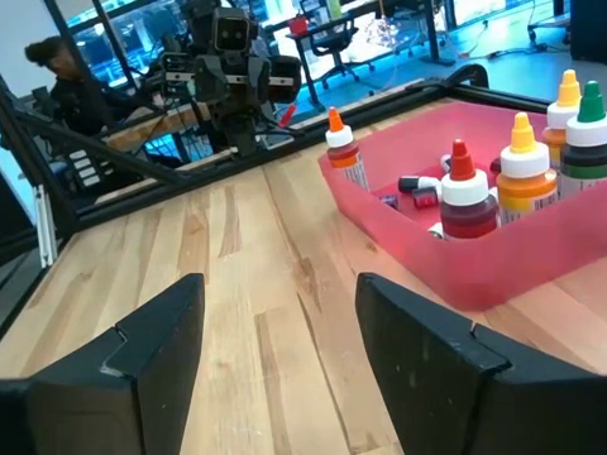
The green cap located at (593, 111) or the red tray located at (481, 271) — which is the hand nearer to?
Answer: The red tray.
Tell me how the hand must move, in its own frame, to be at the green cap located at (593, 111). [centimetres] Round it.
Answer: 22 centimeters right, 3 centimeters up, 19 centimeters forward.
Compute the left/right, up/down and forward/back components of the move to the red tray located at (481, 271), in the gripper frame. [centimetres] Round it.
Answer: 14 centimeters right, 7 centimeters down, 15 centimeters forward.
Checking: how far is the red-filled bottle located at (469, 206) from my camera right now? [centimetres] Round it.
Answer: 28 centimeters.
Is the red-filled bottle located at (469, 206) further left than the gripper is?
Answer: No.
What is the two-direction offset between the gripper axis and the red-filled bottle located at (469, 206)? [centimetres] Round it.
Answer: 14 centimeters right, 3 centimeters down.
